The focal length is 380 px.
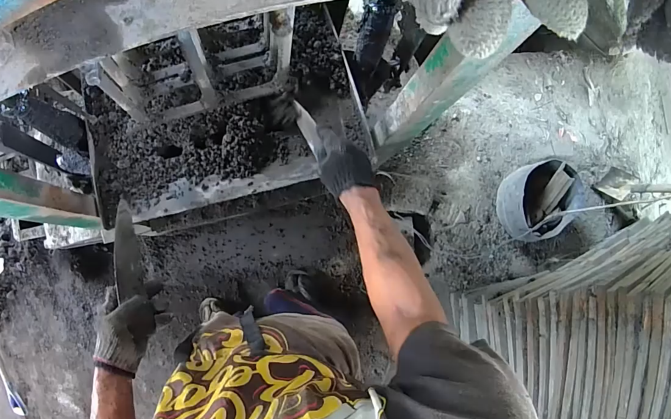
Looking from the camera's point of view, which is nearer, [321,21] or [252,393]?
[252,393]

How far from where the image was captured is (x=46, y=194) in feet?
1.503

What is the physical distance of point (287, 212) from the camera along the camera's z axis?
1384mm

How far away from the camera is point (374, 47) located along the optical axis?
0.702m

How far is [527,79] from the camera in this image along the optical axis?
61.00 inches

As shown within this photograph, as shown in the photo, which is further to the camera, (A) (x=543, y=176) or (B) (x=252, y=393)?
(A) (x=543, y=176)

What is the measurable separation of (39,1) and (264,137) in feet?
1.728

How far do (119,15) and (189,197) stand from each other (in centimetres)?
46.2

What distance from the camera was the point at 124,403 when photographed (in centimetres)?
42.7

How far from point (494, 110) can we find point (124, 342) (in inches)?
61.69

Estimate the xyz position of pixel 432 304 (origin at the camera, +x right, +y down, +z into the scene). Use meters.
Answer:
(0.123, 0.118, 0.449)

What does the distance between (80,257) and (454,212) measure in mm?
1483

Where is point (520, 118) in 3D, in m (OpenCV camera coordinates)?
(0.836, -0.375, 1.488)

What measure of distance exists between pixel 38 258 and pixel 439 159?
5.496 feet

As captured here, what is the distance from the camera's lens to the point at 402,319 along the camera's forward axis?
0.454 m

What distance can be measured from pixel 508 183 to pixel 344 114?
841mm

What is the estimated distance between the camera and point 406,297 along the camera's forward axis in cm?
46.6

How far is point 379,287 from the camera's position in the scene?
499 mm

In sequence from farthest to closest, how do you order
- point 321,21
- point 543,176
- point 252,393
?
1. point 543,176
2. point 321,21
3. point 252,393

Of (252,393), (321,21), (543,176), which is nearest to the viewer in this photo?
(252,393)

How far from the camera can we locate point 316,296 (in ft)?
4.240

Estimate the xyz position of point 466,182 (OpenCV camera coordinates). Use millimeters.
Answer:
(520, -98, 1417)
